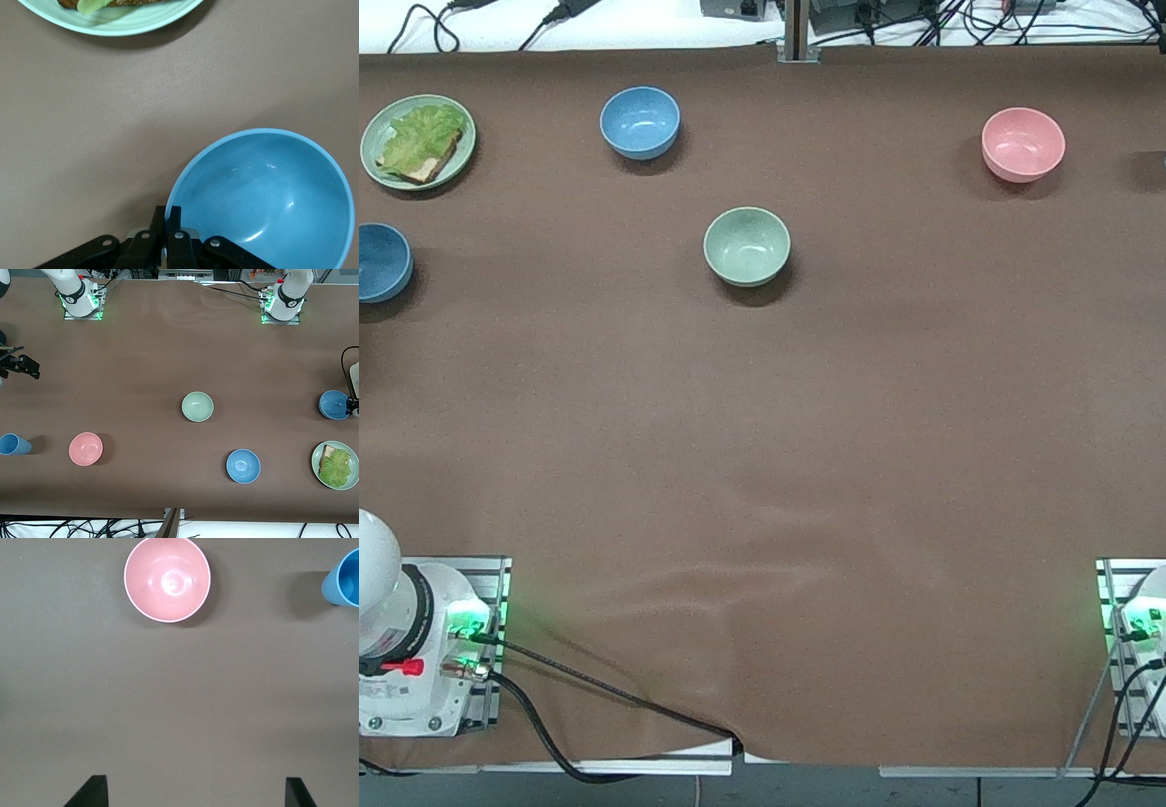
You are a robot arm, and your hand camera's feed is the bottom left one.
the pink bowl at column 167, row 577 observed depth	0.509 metres
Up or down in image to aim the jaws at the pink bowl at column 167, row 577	up
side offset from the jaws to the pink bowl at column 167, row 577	left by 0.073 metres
